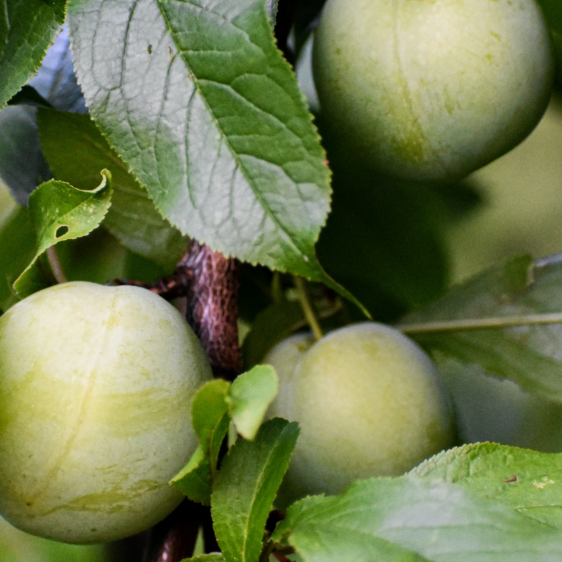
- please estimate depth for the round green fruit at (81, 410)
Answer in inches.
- around 7.3 in
